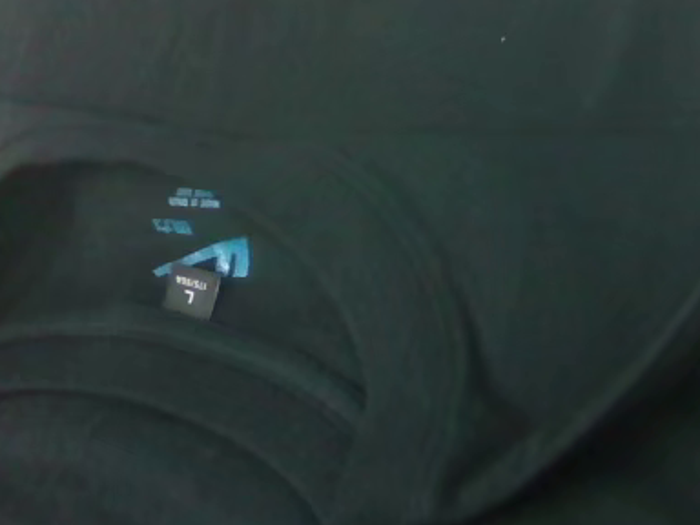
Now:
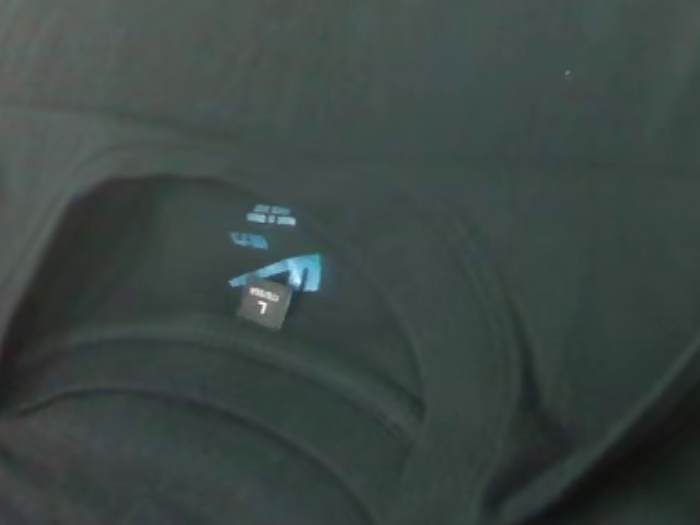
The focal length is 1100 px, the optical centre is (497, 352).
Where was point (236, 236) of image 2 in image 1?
[158, 222]
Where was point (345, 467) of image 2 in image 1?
[284, 461]
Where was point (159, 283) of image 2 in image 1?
[79, 275]
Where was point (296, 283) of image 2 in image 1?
[224, 269]
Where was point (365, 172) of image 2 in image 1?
[295, 150]
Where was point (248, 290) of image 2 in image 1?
[174, 279]
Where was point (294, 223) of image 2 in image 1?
[218, 205]
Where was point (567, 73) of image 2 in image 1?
[504, 39]
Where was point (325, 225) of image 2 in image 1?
[250, 205]
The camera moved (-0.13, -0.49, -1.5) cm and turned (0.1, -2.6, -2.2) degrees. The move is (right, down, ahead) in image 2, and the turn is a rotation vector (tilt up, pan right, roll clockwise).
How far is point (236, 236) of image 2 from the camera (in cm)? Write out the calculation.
In image 1: (158, 222)
Lens distortion: small
With the camera's turn undone = (158, 222) rotated by (-0.1, 2.6, 2.2) degrees = (217, 214)
Parallax in y = 214 - 236 = -22 px
Pixels from centre = 214 - 352 = -138 px
Depth = (focal length * move down - pixels from centre * move ahead) / parallax = (1100 * (-0.49) - (-138) * (-1.5)) / (-22) = (-539 - 207) / (-22) = -746 / (-22) = 33.9 cm
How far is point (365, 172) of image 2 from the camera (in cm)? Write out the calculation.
In image 1: (295, 150)
Lens distortion: small
With the camera's turn undone = (295, 150) rotated by (-0.1, 2.6, 2.2) degrees = (354, 147)
Parallax in y = 147 - 172 = -25 px
Pixels from centre = 147 - 352 = -205 px
Depth = (focal length * move down - pixels from centre * move ahead) / parallax = (1100 * (-0.49) - (-205) * (-1.5)) / (-25) = (-539 - 307.5) / (-25) = -846.5 / (-25) = 33.9 cm
